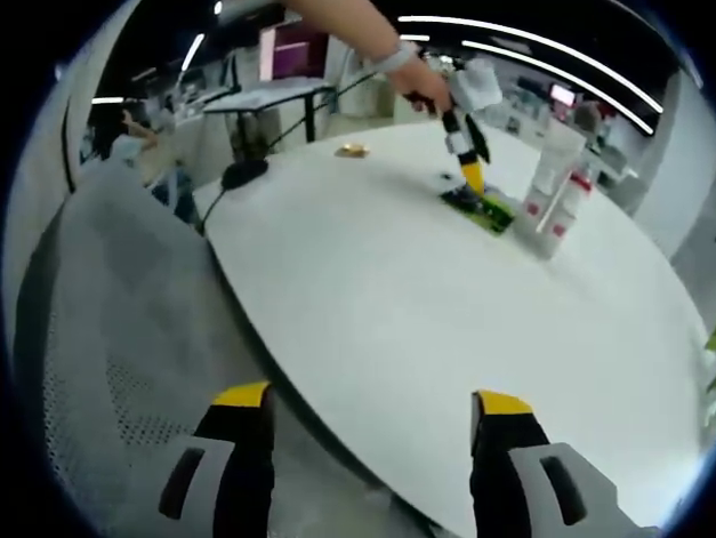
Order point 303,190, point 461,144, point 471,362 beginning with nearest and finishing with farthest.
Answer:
point 471,362, point 461,144, point 303,190

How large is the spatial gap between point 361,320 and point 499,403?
0.481ft

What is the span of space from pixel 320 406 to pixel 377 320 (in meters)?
0.091

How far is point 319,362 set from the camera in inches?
7.33

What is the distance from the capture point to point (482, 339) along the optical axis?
7.80 inches

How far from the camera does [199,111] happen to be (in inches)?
42.98

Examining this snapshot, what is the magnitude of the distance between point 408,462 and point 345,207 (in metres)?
0.305

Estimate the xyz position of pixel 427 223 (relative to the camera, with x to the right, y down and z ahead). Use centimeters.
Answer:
(9.2, -6.2, 31.0)

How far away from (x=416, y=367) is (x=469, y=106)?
329 millimetres

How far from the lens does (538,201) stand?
254 mm

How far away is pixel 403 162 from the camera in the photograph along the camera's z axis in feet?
1.448

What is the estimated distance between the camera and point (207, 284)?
9.48 inches

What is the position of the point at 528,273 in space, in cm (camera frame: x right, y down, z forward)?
(21.6, 0.3, 25.4)

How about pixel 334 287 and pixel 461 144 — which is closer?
pixel 334 287

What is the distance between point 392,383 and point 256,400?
117 millimetres

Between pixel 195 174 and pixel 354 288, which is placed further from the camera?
pixel 195 174

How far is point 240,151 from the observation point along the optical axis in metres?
1.514

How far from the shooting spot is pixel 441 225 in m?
0.308

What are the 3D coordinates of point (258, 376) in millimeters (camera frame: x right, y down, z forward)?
(-94, 98, 196)

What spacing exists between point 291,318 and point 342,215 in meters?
0.160

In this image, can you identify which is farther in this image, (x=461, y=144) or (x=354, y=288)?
(x=461, y=144)

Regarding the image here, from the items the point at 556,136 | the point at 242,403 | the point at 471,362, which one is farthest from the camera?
the point at 556,136

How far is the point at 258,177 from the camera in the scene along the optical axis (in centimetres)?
40.2
